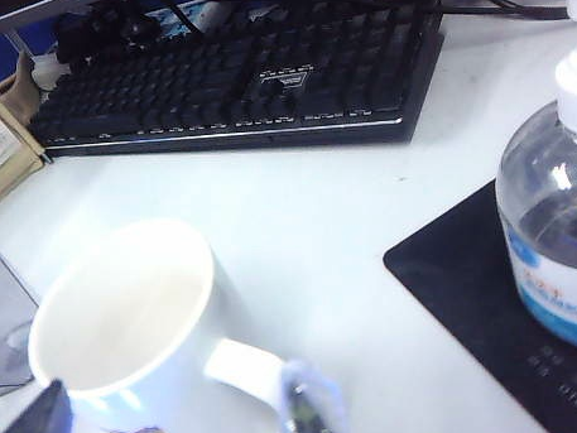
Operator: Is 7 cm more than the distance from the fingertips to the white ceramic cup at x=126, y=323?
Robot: Nope
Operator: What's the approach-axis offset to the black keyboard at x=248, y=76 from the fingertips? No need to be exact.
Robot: 39 cm
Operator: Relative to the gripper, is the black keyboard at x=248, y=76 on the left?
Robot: Nope
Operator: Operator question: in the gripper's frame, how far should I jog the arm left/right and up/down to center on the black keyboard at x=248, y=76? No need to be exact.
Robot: Right 2 cm / down 11 cm
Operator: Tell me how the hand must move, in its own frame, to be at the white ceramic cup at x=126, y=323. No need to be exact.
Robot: Left 4 cm / down 12 cm / forward 13 cm
